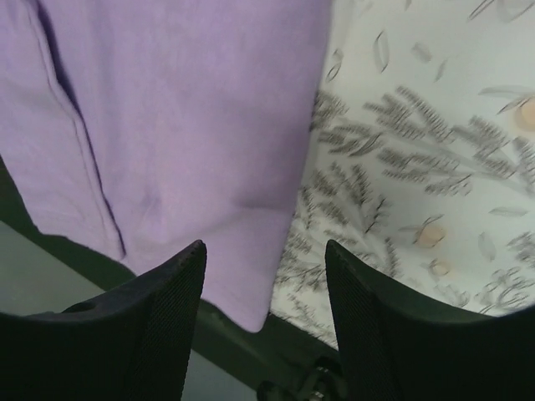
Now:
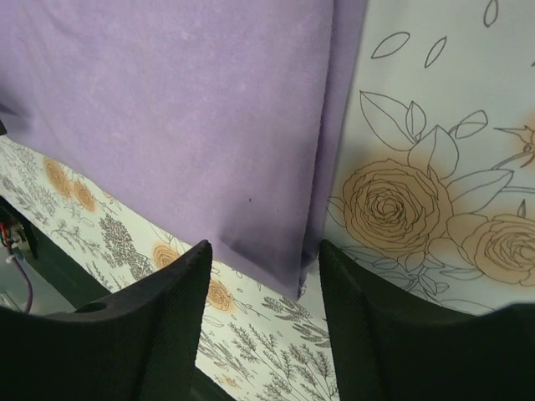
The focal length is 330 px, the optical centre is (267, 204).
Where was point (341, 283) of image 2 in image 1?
on the gripper
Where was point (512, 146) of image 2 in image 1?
out of view
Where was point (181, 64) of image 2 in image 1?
out of view
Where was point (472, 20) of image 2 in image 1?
out of view
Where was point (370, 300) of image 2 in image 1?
on the gripper
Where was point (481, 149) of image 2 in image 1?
out of view
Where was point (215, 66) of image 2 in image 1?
out of view
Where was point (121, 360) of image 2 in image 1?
on the gripper
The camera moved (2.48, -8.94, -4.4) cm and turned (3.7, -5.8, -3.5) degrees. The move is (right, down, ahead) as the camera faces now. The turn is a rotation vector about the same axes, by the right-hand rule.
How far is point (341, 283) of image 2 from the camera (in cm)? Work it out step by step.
Same point in image 1: it moves with the camera, so can't triangulate
Depth by eye ~ 10.5 cm
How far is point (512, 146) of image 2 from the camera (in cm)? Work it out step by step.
Same point in image 1: out of view, so can't triangulate
Depth by eye ~ 9.5 cm
